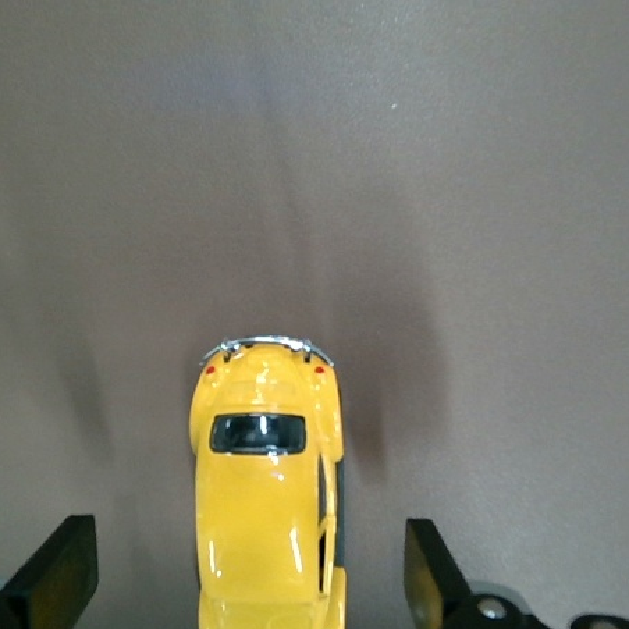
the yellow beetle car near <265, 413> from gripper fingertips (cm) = 4
